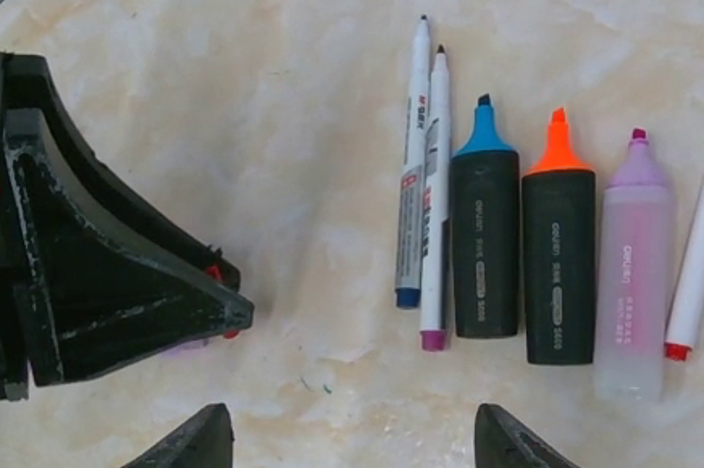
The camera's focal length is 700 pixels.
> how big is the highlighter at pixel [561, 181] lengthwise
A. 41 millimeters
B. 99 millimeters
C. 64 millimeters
B
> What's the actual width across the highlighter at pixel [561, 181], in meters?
0.026 meters
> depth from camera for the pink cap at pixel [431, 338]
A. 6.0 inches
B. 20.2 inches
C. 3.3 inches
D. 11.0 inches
D
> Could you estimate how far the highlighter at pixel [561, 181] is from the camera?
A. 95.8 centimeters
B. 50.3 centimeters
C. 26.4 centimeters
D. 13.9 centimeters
C
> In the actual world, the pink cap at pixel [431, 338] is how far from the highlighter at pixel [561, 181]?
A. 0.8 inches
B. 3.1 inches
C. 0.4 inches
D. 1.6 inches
B
